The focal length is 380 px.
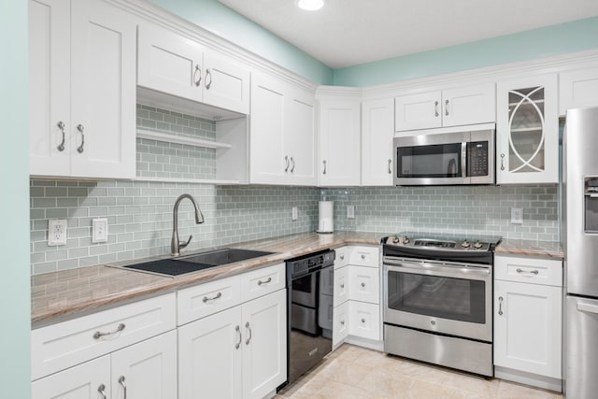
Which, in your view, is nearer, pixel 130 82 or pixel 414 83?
pixel 130 82

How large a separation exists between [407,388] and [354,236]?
126cm

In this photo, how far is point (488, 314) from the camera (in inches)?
105

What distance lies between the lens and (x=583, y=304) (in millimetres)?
2234

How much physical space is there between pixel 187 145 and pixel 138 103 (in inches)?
16.5

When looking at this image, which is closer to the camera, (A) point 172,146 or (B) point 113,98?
(B) point 113,98

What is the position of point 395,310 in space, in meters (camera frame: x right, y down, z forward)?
(0.77, 0.88, 3.02)

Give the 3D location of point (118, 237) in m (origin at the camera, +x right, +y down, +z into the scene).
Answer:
(-1.01, 0.21, 2.12)

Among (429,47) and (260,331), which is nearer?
(260,331)

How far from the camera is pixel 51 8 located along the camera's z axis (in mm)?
1539

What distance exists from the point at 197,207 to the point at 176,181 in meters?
0.20

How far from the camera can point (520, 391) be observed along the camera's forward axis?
2.55 metres

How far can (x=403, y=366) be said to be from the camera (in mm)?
2893

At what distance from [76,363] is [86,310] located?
0.18 m

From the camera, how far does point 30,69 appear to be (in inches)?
58.3

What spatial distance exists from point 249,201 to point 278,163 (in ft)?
1.37

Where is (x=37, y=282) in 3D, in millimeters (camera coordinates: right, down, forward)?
(-1108, 353, 1616)

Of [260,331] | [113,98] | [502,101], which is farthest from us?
[502,101]

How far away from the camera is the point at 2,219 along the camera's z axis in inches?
34.2

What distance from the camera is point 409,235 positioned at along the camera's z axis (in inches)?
135

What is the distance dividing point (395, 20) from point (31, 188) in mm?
2495

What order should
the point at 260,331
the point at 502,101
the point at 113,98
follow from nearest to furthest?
the point at 113,98 → the point at 260,331 → the point at 502,101

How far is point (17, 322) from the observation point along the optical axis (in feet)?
2.97
